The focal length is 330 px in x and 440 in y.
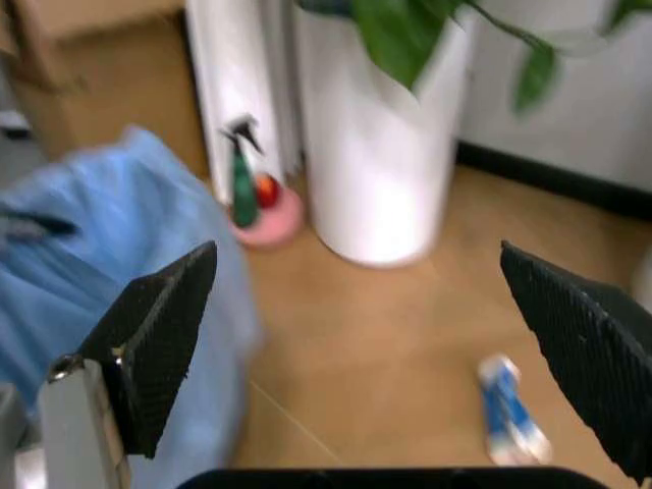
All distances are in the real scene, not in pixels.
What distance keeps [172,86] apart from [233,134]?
28.3 centimetres

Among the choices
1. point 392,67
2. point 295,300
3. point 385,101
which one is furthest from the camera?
point 295,300

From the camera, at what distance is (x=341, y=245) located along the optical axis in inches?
31.94

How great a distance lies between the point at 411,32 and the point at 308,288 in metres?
0.462

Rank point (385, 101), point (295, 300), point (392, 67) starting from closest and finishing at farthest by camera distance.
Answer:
point (392, 67), point (385, 101), point (295, 300)

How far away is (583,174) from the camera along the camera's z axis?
0.896m

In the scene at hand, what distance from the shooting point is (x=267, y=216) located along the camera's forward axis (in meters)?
0.953

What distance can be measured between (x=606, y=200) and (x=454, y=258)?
46.7cm

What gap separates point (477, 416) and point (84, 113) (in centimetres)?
99.4

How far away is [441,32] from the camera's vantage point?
45.6cm

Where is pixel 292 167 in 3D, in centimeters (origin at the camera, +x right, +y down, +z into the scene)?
(-9.8, -20.1, 109.2)

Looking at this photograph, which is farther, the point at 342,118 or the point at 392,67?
the point at 342,118

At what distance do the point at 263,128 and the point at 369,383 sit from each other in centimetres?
58.6

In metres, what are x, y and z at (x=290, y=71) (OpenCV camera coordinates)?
(-0.093, -0.387, 0.959)

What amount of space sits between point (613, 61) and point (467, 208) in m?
0.412

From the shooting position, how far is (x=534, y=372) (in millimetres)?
609

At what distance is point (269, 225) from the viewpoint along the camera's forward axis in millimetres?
929

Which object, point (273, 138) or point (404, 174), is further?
point (273, 138)

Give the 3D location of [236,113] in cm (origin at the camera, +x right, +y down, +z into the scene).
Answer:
(-23.5, -27.8, 90.2)

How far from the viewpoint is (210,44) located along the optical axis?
82.5 cm

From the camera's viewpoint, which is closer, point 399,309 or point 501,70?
point 399,309

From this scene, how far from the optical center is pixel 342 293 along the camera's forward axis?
2.503ft

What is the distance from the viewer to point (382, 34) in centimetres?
48.2
